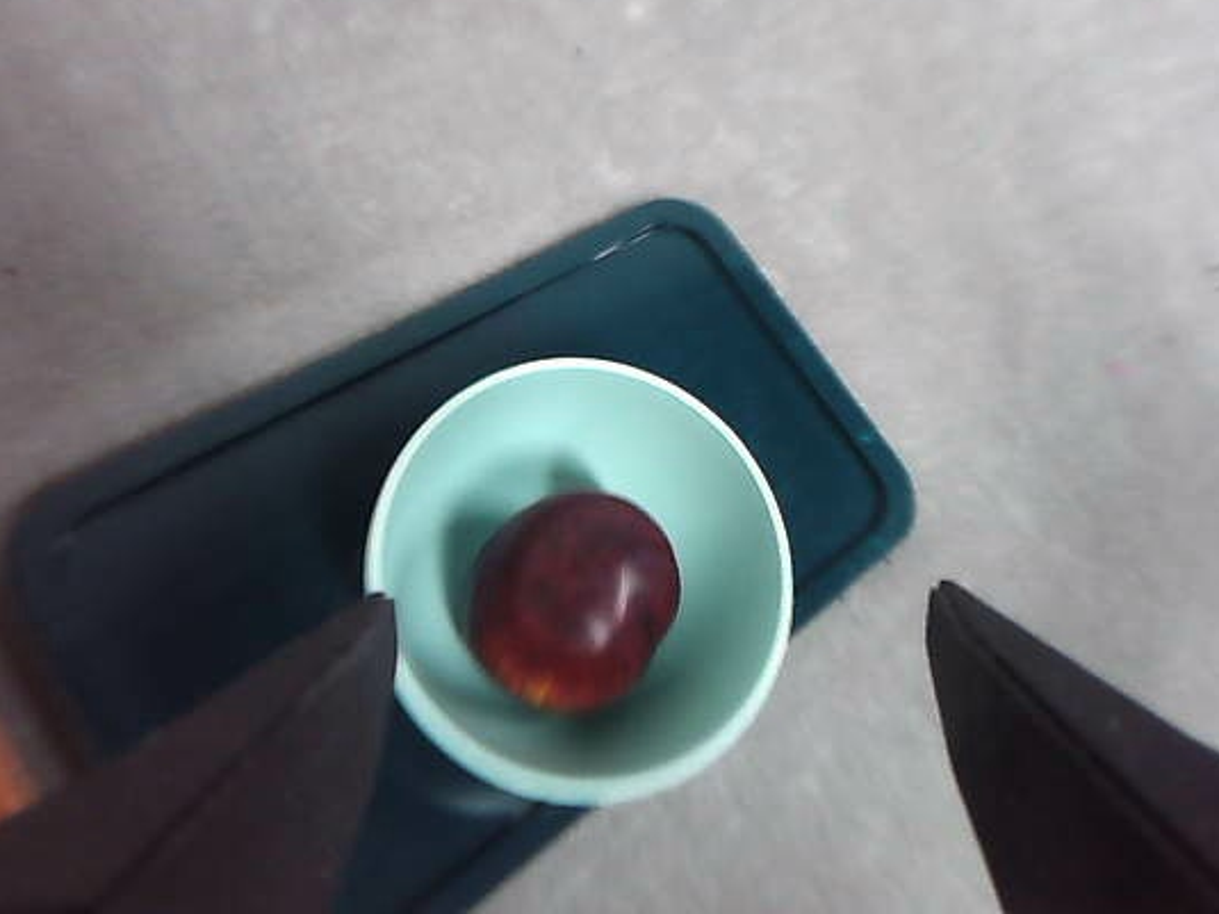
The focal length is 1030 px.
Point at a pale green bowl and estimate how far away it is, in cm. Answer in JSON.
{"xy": [550, 425], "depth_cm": 33.6}
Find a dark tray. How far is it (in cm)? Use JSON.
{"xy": [181, 559], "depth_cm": 30.5}
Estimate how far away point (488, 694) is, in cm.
31.5
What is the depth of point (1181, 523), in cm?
44.6
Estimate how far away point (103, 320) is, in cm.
32.9
